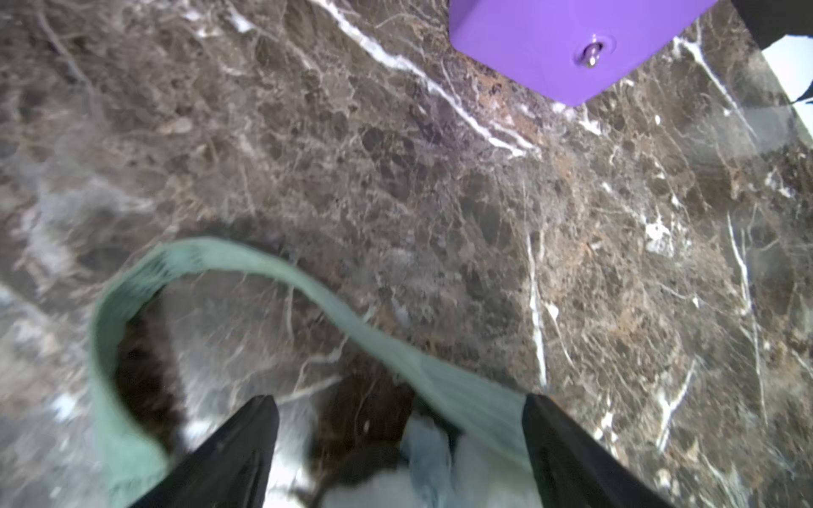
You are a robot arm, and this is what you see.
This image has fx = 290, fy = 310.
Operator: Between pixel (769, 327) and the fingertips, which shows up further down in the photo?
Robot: the fingertips
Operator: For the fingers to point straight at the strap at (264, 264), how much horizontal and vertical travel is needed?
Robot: left by 58 millimeters, then up by 26 millimeters
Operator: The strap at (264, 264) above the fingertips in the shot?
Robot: yes
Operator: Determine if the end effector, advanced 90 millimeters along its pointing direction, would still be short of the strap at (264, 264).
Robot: no
